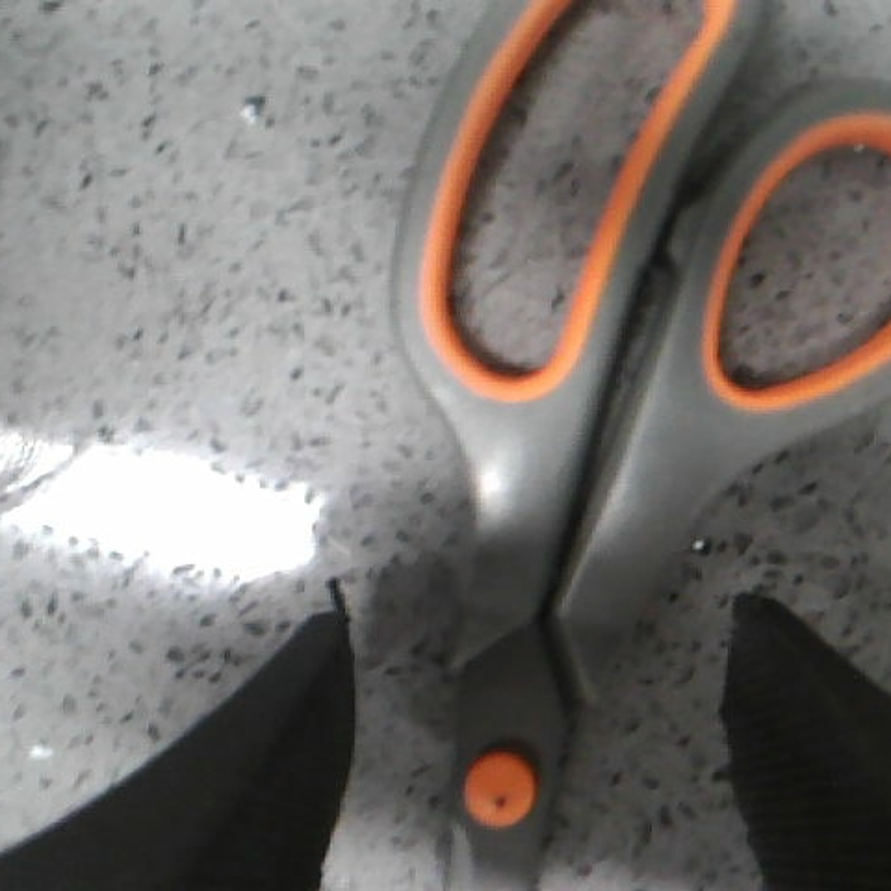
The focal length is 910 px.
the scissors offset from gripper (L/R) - Right 0.5cm
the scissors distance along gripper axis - 1.6cm
